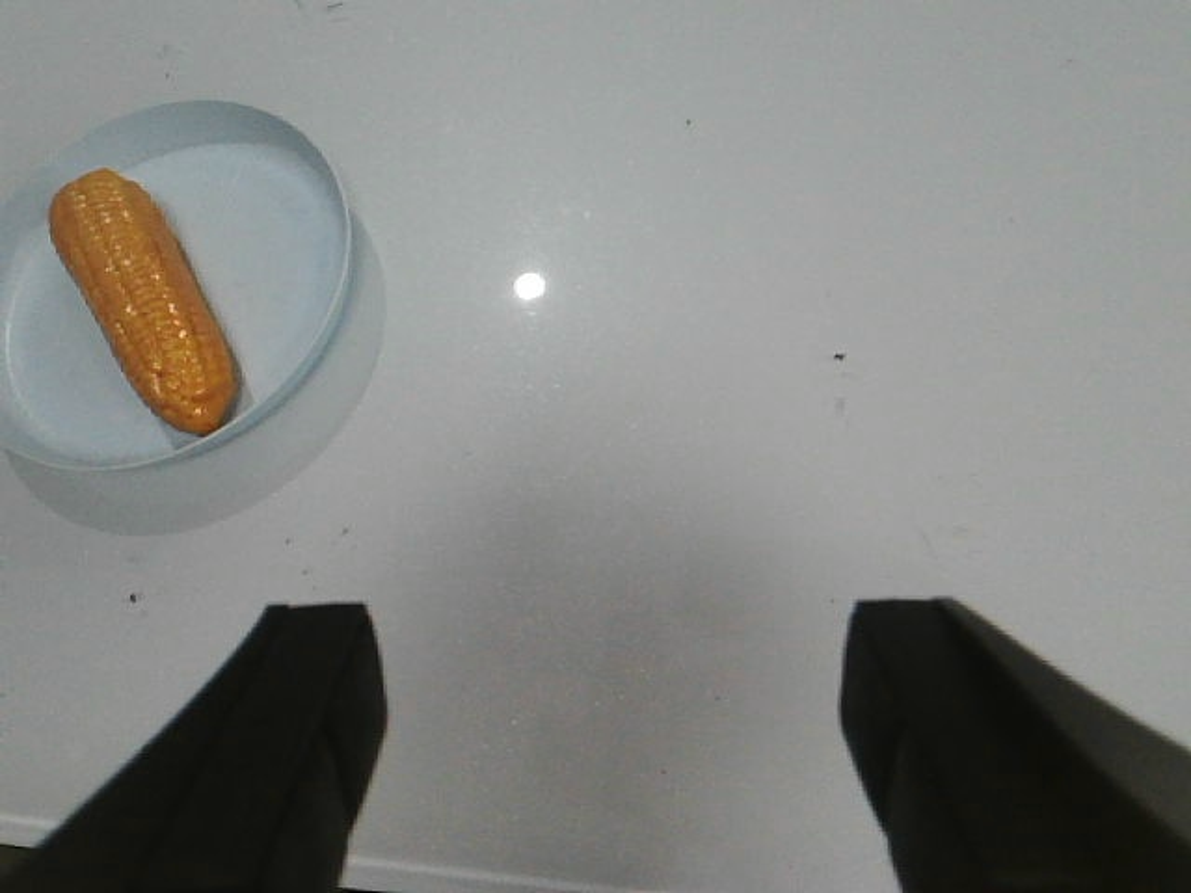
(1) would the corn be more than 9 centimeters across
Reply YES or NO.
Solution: NO
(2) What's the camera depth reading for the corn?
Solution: 38.5 centimeters
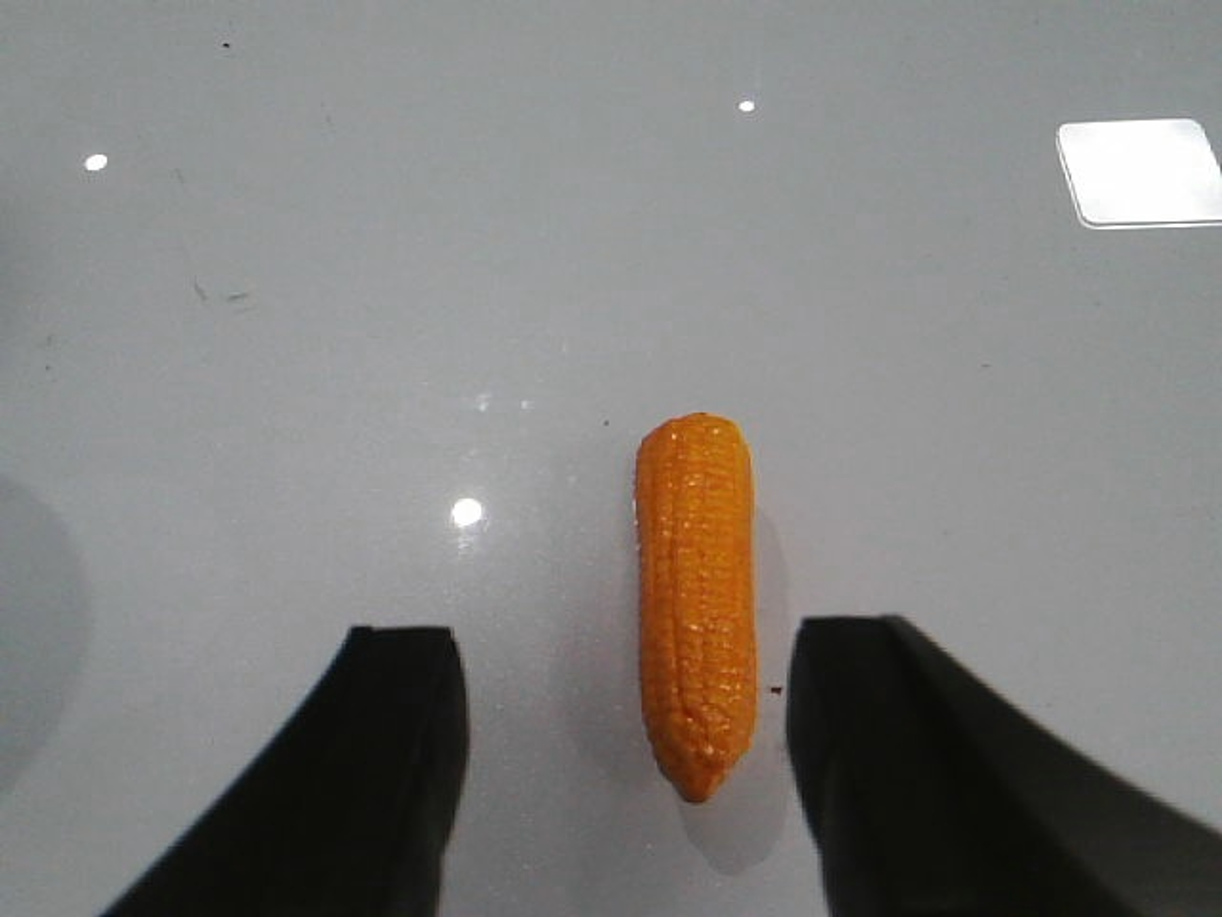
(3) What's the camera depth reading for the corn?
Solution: 33.2 centimeters
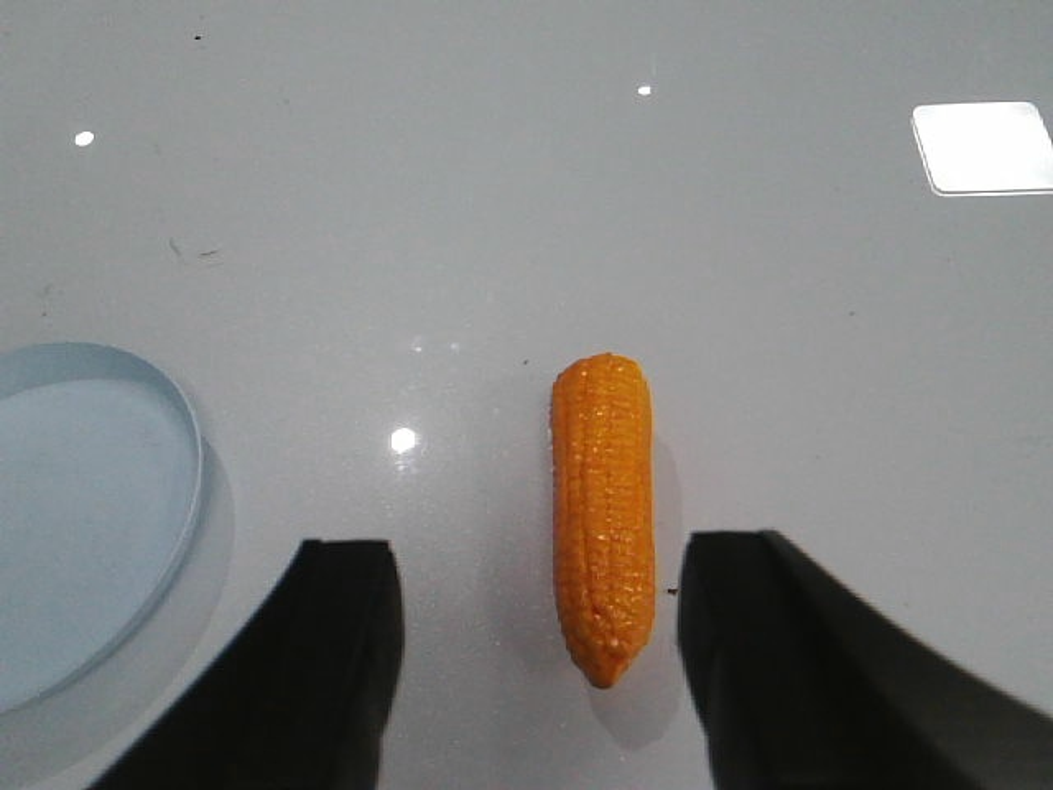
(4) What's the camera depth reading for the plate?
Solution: 39.8 centimeters
